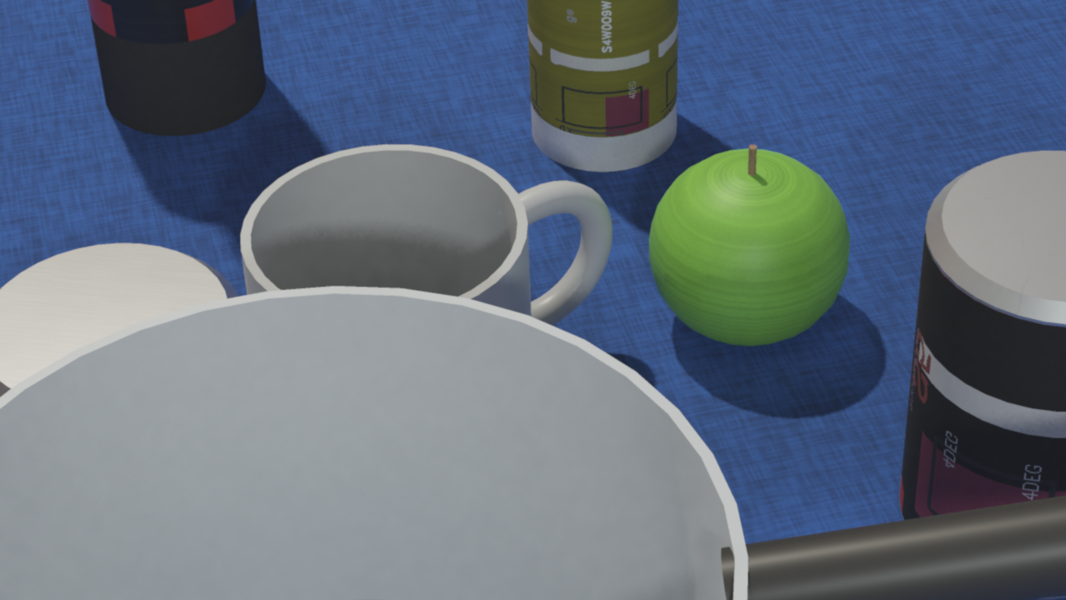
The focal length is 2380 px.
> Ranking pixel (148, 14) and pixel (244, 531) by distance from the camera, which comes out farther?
pixel (148, 14)
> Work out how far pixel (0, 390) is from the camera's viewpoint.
0.711 m
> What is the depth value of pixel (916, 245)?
0.805 m
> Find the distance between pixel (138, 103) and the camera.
0.860 m
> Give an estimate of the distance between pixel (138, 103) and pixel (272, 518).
0.251 m
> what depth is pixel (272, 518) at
0.658 m
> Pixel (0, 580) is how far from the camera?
0.604 m
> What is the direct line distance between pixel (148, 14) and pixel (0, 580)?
0.286 m
